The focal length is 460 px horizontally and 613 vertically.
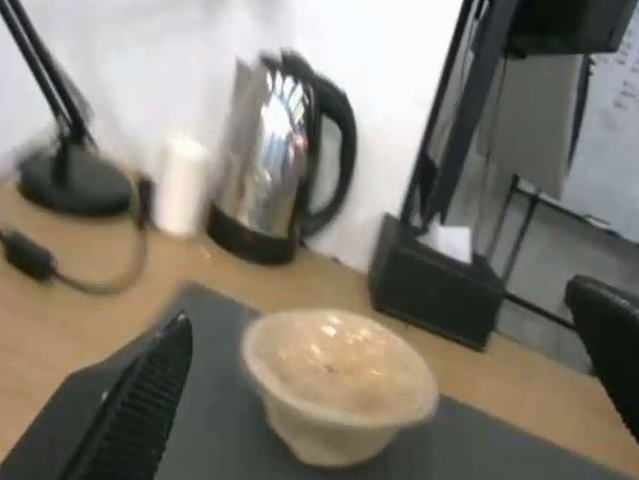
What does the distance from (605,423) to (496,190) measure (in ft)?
6.834

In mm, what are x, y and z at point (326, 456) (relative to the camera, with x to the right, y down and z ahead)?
(6, 141, 387)

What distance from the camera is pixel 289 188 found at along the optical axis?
0.691 meters

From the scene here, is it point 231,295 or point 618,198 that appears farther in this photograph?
point 618,198

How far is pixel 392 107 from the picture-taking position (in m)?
0.773

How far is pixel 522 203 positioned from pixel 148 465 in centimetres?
283.5

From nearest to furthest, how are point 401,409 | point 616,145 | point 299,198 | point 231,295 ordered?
1. point 401,409
2. point 231,295
3. point 299,198
4. point 616,145

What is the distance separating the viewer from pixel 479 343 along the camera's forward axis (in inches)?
29.29

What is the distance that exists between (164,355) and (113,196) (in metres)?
0.600

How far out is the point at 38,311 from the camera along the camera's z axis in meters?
0.435

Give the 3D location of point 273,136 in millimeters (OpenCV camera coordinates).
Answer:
(-65, -110, 660)

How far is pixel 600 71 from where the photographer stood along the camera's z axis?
248.7cm

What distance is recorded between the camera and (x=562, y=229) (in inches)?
111.58

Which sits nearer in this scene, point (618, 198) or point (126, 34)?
point (126, 34)

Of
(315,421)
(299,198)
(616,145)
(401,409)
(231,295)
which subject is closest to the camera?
(315,421)

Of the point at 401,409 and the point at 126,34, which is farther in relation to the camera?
the point at 126,34

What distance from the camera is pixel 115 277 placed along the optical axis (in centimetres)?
53.2

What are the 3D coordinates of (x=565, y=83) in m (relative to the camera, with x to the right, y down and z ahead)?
(0.869, -0.413, 1.578)

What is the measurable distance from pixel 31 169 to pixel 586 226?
9.836 feet

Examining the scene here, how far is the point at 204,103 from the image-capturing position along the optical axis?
32.03 inches

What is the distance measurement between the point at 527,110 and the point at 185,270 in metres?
1.599

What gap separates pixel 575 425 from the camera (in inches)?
25.95

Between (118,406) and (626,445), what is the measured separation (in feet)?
2.619
